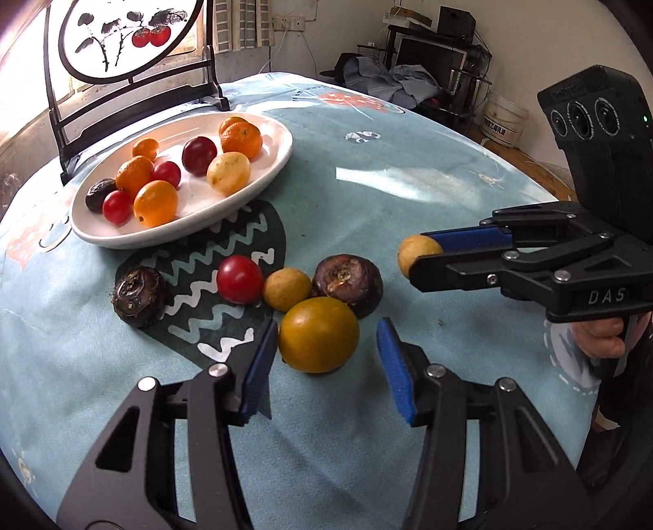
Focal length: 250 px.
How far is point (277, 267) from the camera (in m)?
0.172
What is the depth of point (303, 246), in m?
0.186
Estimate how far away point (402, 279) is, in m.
0.169
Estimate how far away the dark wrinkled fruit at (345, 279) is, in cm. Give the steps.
True span ~ 4.3 cm
Opposite edges: (318, 265), (380, 298)
Span in pixels = sqrt((380 - 318)**2 + (298 - 265)**2) = 70 px
Distance from the camera = focal length * true span / span in pixels = 250 * 4.3 / 70 = 15.4 cm
